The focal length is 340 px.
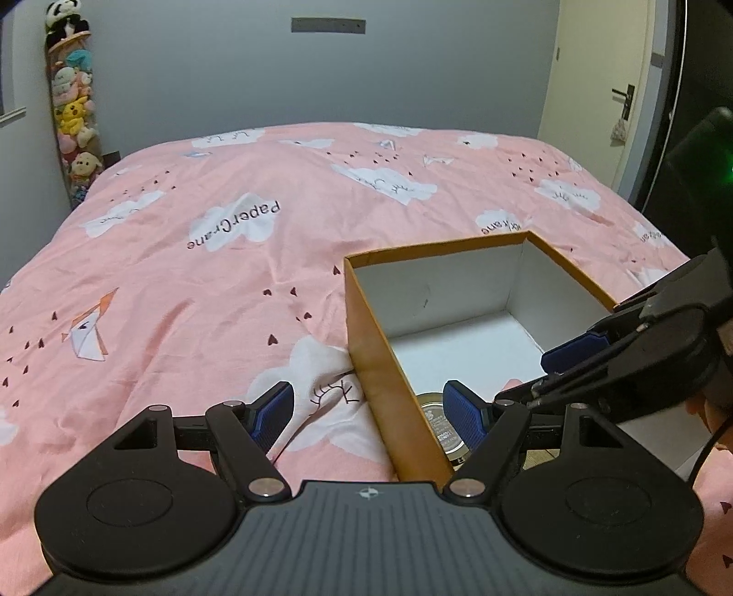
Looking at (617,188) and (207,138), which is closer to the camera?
(207,138)

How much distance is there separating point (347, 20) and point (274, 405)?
83.55 inches

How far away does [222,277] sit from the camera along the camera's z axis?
1.440ft

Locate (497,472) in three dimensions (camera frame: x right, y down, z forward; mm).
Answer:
(28, 36, 65)

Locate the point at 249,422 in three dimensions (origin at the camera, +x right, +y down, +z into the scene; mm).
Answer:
(-38, 37, 100)

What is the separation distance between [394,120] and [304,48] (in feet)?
2.403

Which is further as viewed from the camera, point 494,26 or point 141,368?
point 494,26

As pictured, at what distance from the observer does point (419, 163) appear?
858 mm

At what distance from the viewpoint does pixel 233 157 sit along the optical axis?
62.1 centimetres

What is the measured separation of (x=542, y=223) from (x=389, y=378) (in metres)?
0.614

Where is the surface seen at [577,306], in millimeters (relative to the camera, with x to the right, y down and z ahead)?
(209, 0, 298)

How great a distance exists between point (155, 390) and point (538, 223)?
2.411 feet

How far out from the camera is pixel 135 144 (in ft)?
4.909

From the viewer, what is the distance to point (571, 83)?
1.734 metres

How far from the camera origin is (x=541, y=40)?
1678 mm

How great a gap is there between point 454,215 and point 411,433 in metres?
0.537

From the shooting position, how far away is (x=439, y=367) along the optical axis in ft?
1.120

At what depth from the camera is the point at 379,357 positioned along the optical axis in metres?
0.243

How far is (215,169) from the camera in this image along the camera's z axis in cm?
60.1

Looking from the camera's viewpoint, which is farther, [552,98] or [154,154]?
[552,98]

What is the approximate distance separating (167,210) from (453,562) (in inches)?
25.70

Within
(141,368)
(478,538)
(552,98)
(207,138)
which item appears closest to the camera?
(478,538)

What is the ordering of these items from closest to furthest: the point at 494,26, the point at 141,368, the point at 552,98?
1. the point at 141,368
2. the point at 494,26
3. the point at 552,98
